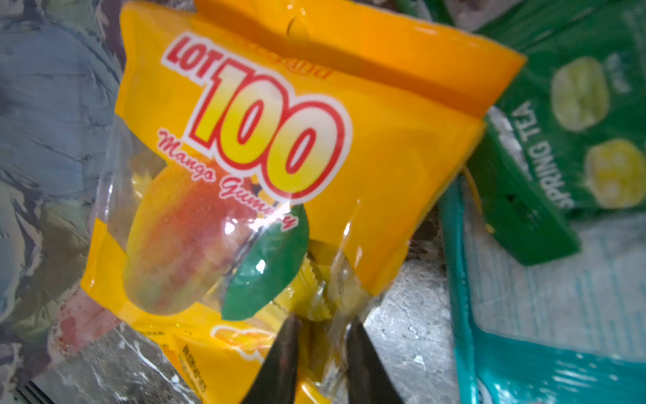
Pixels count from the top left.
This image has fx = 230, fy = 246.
Which object has the greater depth, the point at x=242, y=370 or the point at x=64, y=381? The point at x=64, y=381.
The point at x=127, y=378 and the point at x=489, y=373: distance in mm? ~354 mm.
How far from the camera would you say the point at x=298, y=54 is in mm? ~78 mm.
What distance separates the point at x=127, y=378 from the camera in mm? ~255 mm.
